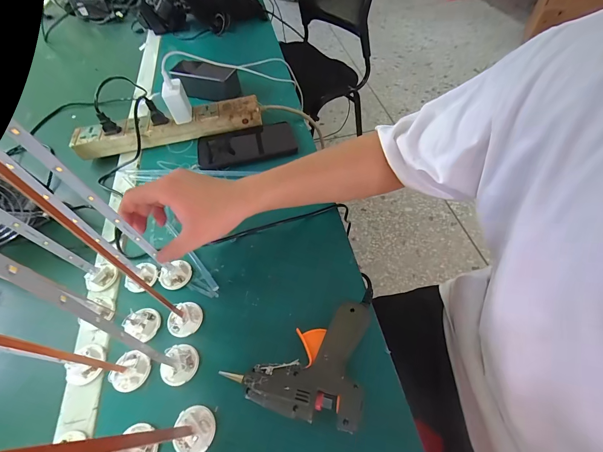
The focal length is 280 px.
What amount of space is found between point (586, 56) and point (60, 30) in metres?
1.39

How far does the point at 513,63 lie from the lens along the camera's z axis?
0.749ft

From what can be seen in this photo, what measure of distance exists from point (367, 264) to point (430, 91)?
4.423 feet

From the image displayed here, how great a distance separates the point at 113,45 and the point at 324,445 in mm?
1177

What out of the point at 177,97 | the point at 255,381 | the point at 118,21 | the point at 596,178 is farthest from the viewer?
the point at 118,21

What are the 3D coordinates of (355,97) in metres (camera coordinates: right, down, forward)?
(0.224, -0.529, 1.166)

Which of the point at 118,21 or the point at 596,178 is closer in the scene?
the point at 596,178

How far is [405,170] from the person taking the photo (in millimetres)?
330

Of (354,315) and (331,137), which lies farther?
(331,137)

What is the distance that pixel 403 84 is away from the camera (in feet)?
6.23

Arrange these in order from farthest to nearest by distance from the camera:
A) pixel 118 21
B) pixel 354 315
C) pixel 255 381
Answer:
pixel 118 21 > pixel 354 315 > pixel 255 381

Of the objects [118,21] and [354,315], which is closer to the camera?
[354,315]

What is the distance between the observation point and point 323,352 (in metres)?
0.27

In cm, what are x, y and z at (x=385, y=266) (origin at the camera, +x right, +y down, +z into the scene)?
(34.1, 16.3, 115.6)

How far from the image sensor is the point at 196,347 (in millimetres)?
309

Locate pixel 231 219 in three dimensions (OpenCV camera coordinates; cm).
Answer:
(-7.4, -0.7, 30.1)

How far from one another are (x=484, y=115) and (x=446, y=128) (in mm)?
43

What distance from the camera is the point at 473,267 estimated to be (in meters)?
1.14

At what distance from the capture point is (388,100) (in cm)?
179.1

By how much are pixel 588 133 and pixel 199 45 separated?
849mm

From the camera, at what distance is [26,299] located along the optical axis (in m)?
0.42

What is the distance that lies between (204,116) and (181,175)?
9.76 inches

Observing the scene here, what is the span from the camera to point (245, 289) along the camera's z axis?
347 mm
